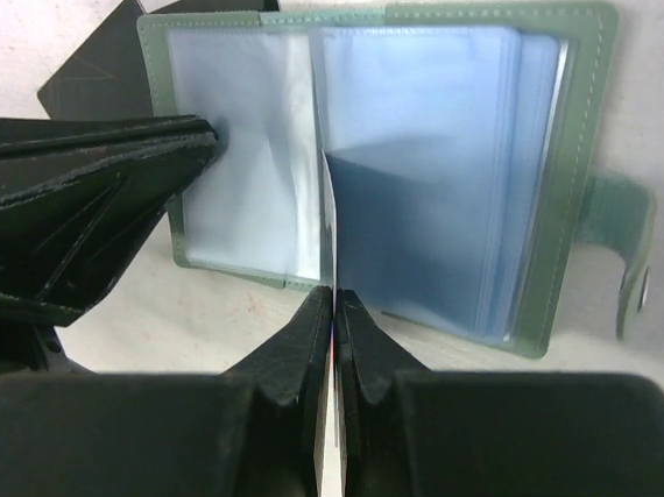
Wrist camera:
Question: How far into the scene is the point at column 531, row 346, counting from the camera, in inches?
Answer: 5.9 in

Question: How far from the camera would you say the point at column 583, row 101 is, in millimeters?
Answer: 114 mm

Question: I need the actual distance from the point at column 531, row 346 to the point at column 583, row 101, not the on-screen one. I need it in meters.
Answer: 0.078 m

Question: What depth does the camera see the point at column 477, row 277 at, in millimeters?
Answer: 147 mm

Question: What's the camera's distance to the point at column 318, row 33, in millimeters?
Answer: 140 mm

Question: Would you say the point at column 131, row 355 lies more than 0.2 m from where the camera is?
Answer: yes

